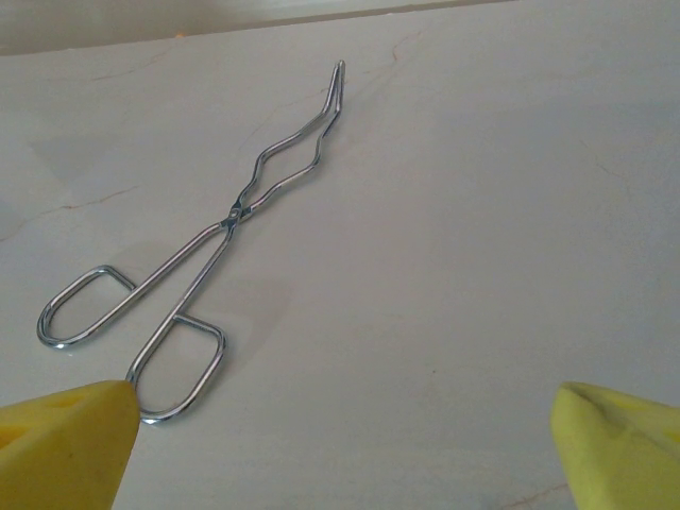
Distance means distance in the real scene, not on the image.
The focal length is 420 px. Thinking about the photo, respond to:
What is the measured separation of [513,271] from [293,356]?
0.345ft

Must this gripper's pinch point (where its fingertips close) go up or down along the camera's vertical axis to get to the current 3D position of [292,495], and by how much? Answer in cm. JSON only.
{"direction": "down", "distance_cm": 5.0}

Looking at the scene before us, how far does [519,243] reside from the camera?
0.649 ft

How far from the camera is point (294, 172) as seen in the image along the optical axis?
0.249 meters

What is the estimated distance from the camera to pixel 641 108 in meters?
0.246

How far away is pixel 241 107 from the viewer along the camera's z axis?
0.303 m

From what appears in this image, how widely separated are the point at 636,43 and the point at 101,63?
44.0 centimetres

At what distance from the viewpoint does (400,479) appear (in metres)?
0.143

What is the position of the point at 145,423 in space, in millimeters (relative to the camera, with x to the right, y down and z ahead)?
(-78, 68, 167)

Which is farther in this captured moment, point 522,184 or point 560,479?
point 522,184

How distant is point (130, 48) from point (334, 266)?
34.2 cm

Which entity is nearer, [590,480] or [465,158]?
[590,480]

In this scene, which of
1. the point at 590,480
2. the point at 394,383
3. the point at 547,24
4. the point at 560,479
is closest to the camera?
the point at 590,480

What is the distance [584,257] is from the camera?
0.188 m

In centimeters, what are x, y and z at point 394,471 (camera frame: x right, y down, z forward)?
(2.0, 7.5, 14.5)

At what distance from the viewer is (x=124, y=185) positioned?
265 mm

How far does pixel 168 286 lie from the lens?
20.8 cm

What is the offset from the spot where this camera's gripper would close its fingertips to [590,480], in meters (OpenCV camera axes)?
(0.048, 0.011, -0.013)

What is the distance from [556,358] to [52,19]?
522 mm

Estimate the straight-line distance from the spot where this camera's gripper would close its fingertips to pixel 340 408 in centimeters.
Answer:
7.2

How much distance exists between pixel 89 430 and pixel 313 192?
0.176 metres

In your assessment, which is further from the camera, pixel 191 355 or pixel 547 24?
pixel 547 24

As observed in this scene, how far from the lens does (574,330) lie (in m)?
0.168

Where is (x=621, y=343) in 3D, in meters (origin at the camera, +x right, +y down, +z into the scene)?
(0.111, 0.035, 0.162)

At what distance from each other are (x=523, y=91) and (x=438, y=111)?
0.190 feet

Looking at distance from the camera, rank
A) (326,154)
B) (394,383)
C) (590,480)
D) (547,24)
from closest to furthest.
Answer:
(590,480), (394,383), (326,154), (547,24)

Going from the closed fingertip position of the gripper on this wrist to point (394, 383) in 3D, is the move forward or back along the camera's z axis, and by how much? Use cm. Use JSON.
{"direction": "forward", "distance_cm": 7.0}
